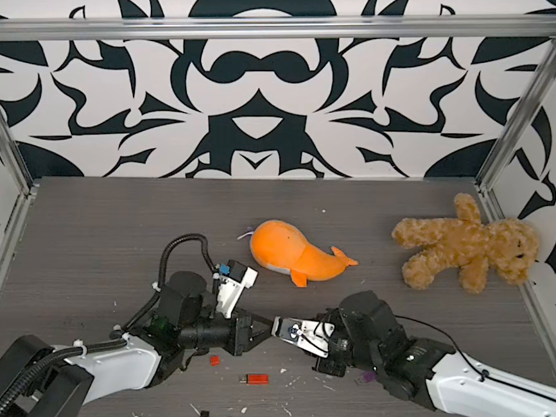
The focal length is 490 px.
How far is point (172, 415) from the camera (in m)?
0.868
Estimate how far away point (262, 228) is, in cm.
103.9
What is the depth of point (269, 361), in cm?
93.1
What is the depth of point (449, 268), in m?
1.044
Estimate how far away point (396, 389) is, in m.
0.626
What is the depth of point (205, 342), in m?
0.759
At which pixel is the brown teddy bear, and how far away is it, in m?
(476, 247), 1.017 m
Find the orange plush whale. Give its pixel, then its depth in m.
(279, 244), 1.021 m
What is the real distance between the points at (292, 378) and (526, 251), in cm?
55.5
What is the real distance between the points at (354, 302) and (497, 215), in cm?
75.7
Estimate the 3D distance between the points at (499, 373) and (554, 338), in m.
0.596
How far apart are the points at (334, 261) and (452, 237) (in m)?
0.252
